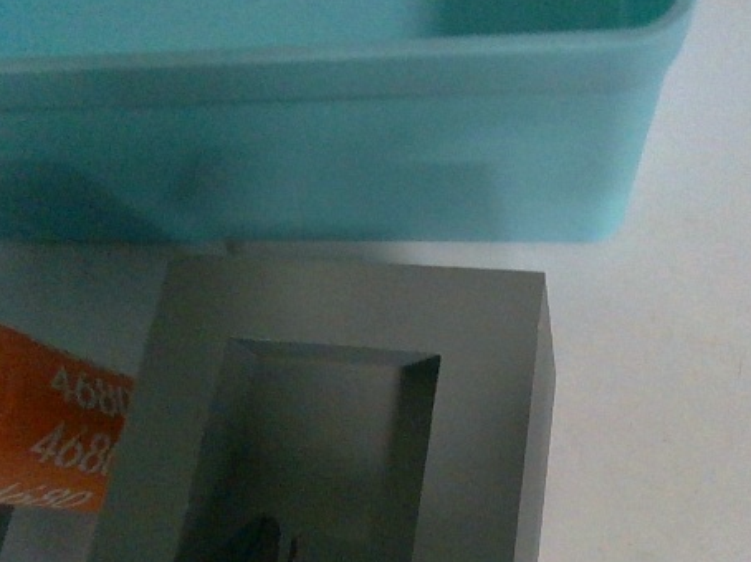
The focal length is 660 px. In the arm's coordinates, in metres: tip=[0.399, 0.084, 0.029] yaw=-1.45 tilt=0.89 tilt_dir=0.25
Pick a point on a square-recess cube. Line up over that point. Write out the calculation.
Square-recess cube: at (465, 466)
Spot straight below the gripper: (527, 540)
Offset right in the image ≈ -0.011 m
Offset up in the image ≈ 0.014 m
Image right, in the arm's axes = (cos(yaw), sin(yaw)) = (cos(-1.45), sin(-1.45)) = (0.121, -0.993)
Image up, in the arm's axes = (-sin(yaw), cos(yaw)) = (0.993, 0.121)
Move = offset right × image right + offset up × image up = -0.011 × (0.121, -0.993) + 0.014 × (0.993, 0.121) = (0.013, 0.013) m
Target = tip + move = (0.399, 0.084) + (0.013, 0.013) = (0.412, 0.097) m
Distance to move = √(0.013² + 0.013²) = 0.018 m
Lined up already (within 0.02 m)? 0.018 < 0.02, so yes
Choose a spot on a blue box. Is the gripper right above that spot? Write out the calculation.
Blue box: at (301, 152)
Spot straight below the gripper: (527, 540)
Offset right in the image ≈ -0.059 m
Offset up in the image ≈ 0.104 m
Image right, in the arm's axes = (cos(yaw), sin(yaw)) = (cos(-1.45), sin(-1.45)) = (0.121, -0.993)
Image up, in the arm's axes = (-sin(yaw), cos(yaw)) = (0.993, 0.121)
Move = offset right × image right + offset up × image up = -0.059 × (0.121, -0.993) + 0.104 × (0.993, 0.121) = (0.096, 0.071) m
Target = tip + move = (0.399, 0.084) + (0.096, 0.071) = (0.495, 0.155) m
Distance to move = √(0.096² + 0.071²) = 0.119 m
Lined up (within 0.02 m)? 0.119 ≥ 0.02, so no
